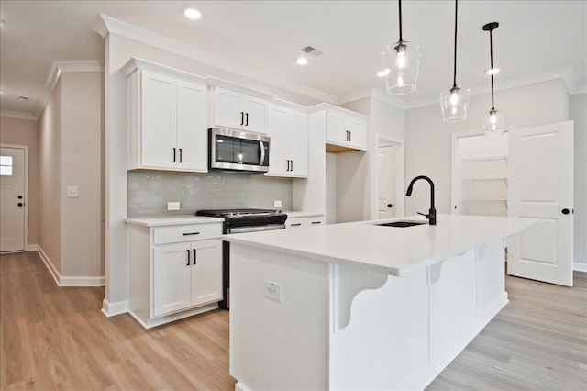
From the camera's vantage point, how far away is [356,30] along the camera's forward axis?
321cm

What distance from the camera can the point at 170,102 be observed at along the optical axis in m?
3.06

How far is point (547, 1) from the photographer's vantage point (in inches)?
107

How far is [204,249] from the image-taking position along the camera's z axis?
117 inches

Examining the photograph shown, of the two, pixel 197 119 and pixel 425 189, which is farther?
pixel 425 189

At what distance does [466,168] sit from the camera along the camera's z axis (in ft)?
19.9

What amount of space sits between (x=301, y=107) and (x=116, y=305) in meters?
3.12

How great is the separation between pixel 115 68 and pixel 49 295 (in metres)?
2.58

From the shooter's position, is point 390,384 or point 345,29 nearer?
point 390,384

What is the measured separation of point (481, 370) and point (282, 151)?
9.78ft

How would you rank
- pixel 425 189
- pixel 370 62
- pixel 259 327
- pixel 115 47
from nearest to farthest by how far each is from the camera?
pixel 259 327 → pixel 115 47 → pixel 370 62 → pixel 425 189

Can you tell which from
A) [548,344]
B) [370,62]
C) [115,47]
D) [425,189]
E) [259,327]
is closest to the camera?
[259,327]

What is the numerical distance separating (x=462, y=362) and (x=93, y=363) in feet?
8.04

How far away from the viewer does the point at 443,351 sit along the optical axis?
211cm

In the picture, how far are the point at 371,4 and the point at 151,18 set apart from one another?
77.0 inches

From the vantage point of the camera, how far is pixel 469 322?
8.16ft

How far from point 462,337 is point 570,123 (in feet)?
10.6

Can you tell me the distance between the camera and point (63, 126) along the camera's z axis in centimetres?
400

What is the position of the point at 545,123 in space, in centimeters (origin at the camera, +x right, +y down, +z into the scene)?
(332, -95, 428)

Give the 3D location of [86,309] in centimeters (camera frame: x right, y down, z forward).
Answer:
(-201, 111, 315)

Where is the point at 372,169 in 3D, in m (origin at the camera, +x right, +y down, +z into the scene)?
(1.22, -0.40, 4.98)

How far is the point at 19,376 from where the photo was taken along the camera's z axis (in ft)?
6.50
